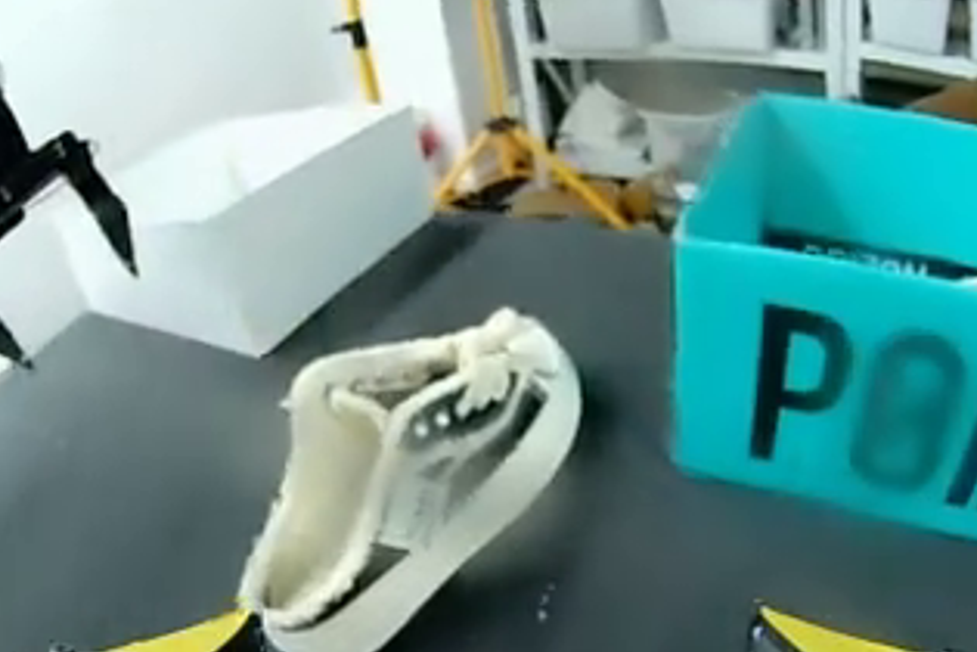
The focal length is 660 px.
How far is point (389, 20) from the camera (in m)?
2.22
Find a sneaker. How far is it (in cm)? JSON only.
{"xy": [398, 479], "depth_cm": 31.6}
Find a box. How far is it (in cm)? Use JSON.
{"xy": [972, 423], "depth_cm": 26.5}
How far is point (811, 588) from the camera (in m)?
0.31
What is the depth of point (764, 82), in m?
2.08
